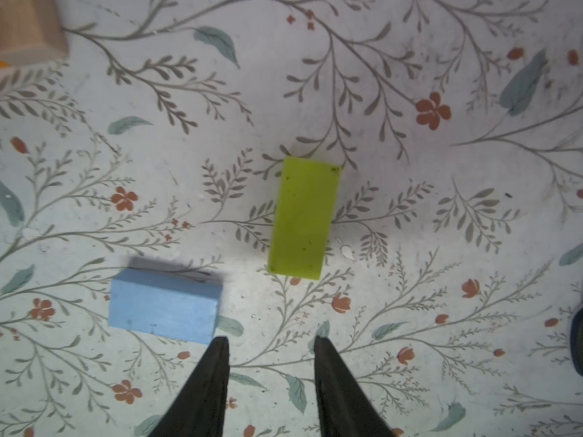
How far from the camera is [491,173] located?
0.151 metres

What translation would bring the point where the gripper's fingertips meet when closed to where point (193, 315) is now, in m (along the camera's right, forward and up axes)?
(-0.048, 0.042, -0.003)

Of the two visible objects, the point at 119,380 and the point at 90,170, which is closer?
the point at 90,170

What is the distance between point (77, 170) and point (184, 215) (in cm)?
6.5

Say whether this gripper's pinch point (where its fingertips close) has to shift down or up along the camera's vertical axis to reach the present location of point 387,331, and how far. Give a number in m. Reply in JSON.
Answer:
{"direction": "down", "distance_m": 0.020}

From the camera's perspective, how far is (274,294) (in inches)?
6.10

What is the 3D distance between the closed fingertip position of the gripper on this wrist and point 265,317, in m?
0.064

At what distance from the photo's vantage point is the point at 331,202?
131 millimetres

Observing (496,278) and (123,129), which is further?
(496,278)

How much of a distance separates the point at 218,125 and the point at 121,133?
5.5 cm

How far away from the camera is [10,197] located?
0.129m

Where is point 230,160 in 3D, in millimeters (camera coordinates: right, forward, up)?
(-35, 137, 31)

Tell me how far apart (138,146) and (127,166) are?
1.3cm

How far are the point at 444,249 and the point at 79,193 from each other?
0.220m

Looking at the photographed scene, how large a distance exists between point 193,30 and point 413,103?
0.406ft

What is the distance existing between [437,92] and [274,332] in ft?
0.536

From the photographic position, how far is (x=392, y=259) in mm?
157

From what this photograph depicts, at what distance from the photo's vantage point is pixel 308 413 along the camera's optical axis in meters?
0.174

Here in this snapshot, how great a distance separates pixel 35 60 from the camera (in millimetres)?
114

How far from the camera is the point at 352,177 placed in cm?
14.5

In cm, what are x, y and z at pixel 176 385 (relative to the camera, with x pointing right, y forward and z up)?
(-7.8, 16.1, -10.6)

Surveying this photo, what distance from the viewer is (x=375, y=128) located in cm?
14.0

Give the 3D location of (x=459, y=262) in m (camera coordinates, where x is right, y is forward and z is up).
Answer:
(0.103, 0.161, -0.025)

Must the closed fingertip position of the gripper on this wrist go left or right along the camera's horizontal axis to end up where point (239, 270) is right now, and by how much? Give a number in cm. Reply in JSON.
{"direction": "left", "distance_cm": 2.3}

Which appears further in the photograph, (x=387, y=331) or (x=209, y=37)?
(x=387, y=331)
